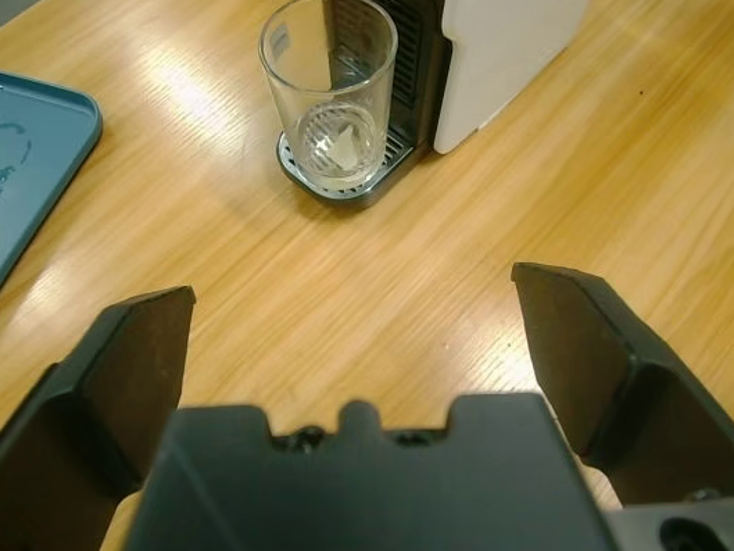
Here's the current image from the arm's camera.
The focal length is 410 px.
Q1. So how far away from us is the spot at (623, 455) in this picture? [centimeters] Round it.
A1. Maybe 8 centimeters.

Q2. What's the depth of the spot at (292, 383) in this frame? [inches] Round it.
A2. I'd say 10 inches.

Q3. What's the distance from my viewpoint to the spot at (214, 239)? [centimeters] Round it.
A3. It's roughly 30 centimeters from the lens.

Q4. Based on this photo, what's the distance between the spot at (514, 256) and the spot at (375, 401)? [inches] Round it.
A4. It comes to 6 inches.

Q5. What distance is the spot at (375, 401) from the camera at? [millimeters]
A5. It's about 257 millimeters away.

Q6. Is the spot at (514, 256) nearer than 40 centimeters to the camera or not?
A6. yes

